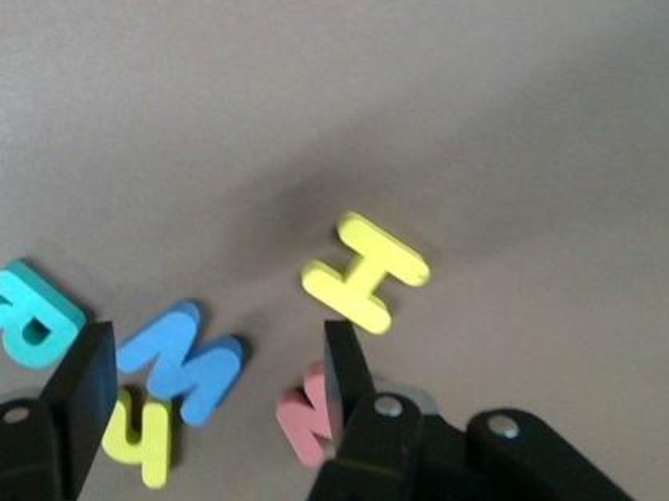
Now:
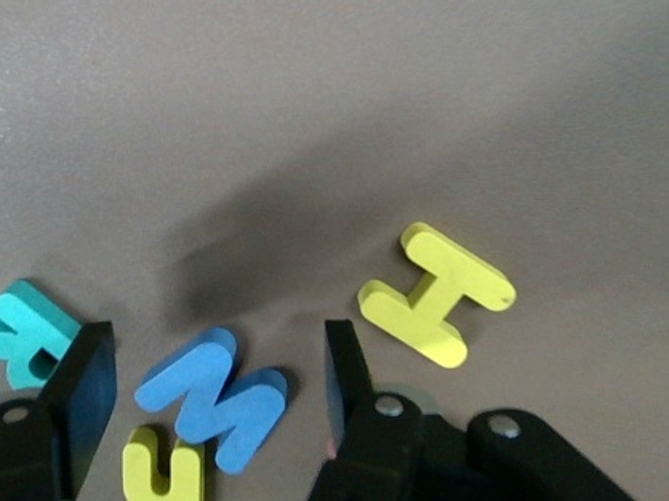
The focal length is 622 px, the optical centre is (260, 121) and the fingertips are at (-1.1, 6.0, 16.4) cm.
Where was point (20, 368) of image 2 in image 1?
[14, 336]
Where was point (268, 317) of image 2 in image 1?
[225, 290]
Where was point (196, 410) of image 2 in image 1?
[165, 370]
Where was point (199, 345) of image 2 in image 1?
[168, 314]
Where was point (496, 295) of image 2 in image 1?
[414, 273]
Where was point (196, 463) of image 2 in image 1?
[164, 417]
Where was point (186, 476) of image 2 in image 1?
[156, 428]
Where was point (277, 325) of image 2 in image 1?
[233, 297]
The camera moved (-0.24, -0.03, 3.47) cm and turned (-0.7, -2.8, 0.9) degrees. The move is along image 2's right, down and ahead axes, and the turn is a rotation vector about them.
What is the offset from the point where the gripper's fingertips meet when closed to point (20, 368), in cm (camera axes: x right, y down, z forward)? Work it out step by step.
In image 1: (14, 336)
Lens distortion: small
Corrected for the turn = (14, 336) rotated by (0.7, 2.8, -0.9) degrees = (53, 327)
Shift in y = 327 - 368 = -41 px
Pixels from centre = 327 - 121 = 206 px
Depth = (focal length * move down - pixels from centre * move ahead) / shift = (622 * (-0.03) - 206 * 3.47) / (-41) = (-18.66 - 714.82) / (-41) = -733.48 / (-41) = 17.9 cm
Right of the camera = (x - centre x) * depth / focal length = (20 - 260) * 17.9 / 622 = -6.9 cm
Down from the camera = (y - centre y) * depth / focal length = (368 - 121) * 17.9 / 622 = 7.1 cm
Offset = (right, down, depth) - fingertips = (-6.9, 7.1, 17.9) - (-1.1, 6.0, 16.4) = (-5.8, 1.1, 1.5) cm
Would the fingertips close on that exact spot? no
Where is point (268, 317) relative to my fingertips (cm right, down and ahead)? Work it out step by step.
In image 1: (225, 290)
Lens distortion: small
Corrected for the turn = (225, 290) rotated by (0.7, 2.8, -0.9) degrees = (258, 282)
Shift in y = 282 - 317 = -35 px
Pixels from centre = 282 - 121 = 161 px
Depth = (focal length * move down - pixels from centre * move ahead) / shift = (622 * (-0.03) - 161 * 3.47) / (-35) = (-18.66 - 558.67) / (-35) = -577.33 / (-35) = 16.5 cm
Right of the camera = (x - centre x) * depth / focal length = (268 - 260) * 16.5 / 622 = 0.2 cm
Down from the camera = (y - centre y) * depth / focal length = (317 - 121) * 16.5 / 622 = 5.2 cm
Offset = (right, down, depth) - fingertips = (0.2, 5.2, 16.5) - (-1.1, 6.0, 16.4) = (1.3, -0.8, 0.1) cm
Would the fingertips close on that exact spot? yes
